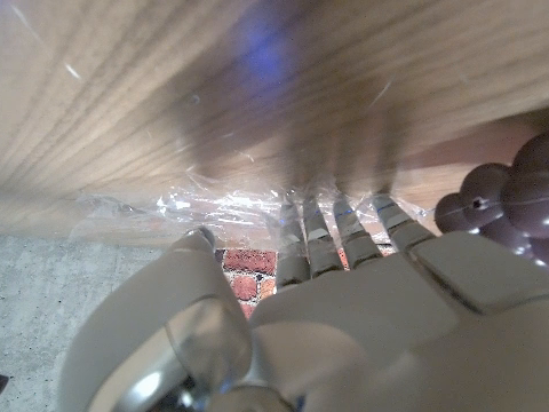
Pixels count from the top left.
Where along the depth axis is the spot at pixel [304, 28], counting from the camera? 2.5 inches
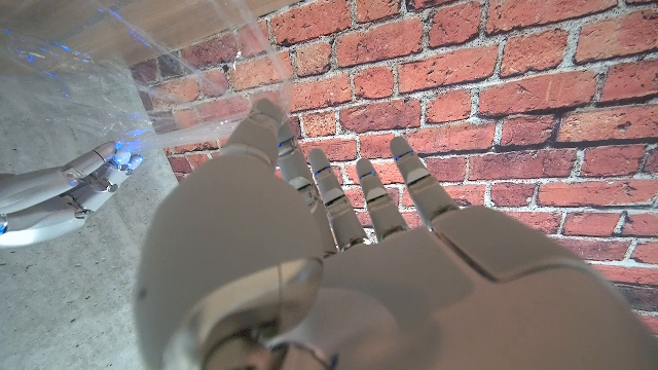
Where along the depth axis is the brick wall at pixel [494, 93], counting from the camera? 17.9 inches
